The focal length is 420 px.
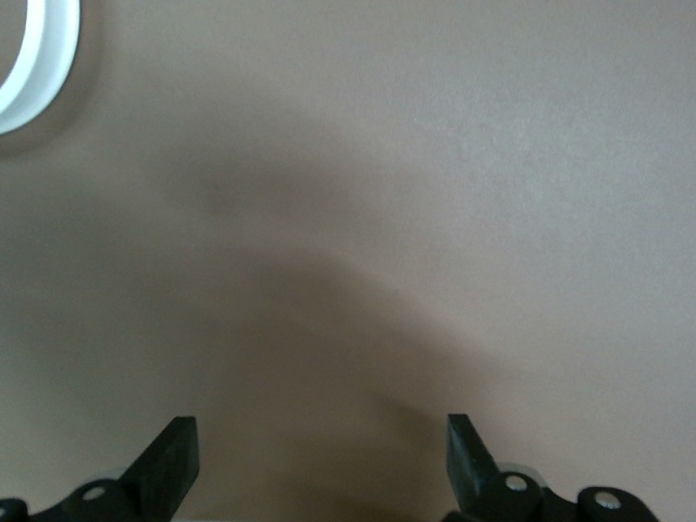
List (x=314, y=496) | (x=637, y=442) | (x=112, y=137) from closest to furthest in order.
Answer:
(x=112, y=137)
(x=637, y=442)
(x=314, y=496)

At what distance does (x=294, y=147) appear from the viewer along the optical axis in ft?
0.754

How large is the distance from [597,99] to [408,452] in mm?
235

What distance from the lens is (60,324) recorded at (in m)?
0.273

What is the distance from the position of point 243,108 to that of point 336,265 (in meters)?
0.101

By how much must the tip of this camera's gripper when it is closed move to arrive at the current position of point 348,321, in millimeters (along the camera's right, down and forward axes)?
(9, -29, 91)

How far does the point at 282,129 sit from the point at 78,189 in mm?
128

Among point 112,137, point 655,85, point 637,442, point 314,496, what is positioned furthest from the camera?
point 314,496

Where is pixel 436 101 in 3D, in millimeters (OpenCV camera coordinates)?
(44, -85, 218)

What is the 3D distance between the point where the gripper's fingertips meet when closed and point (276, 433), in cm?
13.4

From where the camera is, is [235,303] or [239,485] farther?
[239,485]

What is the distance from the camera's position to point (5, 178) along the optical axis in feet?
0.813

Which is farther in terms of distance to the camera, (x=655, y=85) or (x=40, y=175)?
(x=40, y=175)

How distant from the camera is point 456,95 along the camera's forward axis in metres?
0.216

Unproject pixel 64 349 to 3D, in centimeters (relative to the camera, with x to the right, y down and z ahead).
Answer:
(-19.1, 5.6, 27.8)

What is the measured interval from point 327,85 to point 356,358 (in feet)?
0.519

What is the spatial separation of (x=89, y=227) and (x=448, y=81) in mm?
223

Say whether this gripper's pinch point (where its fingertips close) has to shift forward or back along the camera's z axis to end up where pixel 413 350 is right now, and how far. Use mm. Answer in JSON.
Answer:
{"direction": "forward", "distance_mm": 93}

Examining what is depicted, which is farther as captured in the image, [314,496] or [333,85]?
[314,496]

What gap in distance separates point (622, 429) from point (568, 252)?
0.401 ft

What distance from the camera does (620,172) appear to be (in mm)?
220

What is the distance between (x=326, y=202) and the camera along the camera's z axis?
0.237 metres

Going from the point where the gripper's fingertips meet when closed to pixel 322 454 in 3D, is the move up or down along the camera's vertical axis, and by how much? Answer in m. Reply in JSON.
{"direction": "down", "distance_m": 0.065}

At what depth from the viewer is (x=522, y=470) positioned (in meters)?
0.268

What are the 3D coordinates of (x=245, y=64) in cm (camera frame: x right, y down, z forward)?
(-5.6, -10.6, 22.0)

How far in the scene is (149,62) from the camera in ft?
0.733

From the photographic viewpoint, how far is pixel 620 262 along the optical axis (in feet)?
0.763
